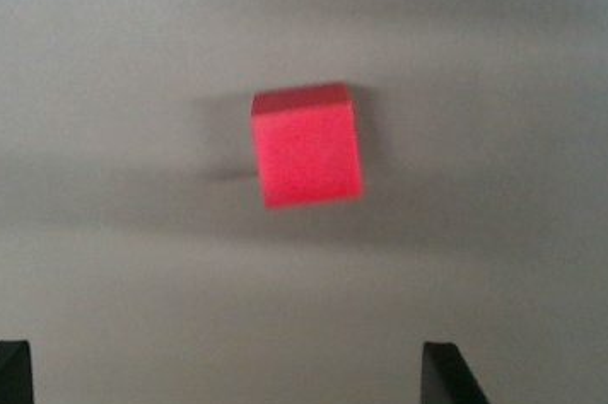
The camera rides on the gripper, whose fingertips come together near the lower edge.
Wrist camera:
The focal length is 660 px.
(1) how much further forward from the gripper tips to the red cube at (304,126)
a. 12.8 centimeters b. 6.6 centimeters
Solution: b
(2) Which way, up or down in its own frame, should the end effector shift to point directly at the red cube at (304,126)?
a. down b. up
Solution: b
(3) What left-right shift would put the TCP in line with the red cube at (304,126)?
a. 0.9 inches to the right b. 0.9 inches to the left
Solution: a
